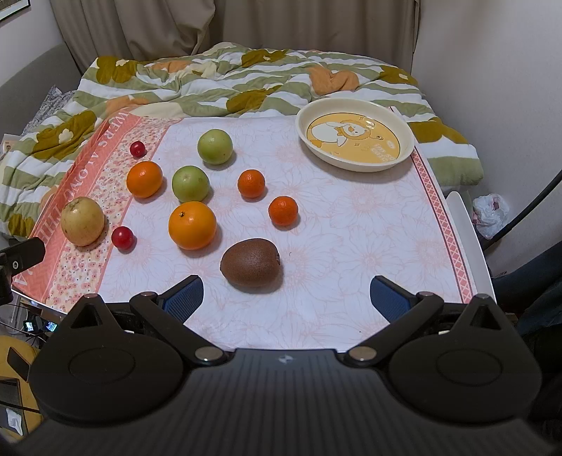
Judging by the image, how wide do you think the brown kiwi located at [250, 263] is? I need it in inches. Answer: approx. 2.5 in
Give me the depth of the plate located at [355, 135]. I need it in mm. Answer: approx. 430 mm
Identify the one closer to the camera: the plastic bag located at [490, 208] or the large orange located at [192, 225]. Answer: the large orange
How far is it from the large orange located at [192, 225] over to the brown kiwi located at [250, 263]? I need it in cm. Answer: approx. 8.0 cm
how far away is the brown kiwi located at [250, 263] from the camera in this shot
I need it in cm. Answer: approx. 25.6 cm
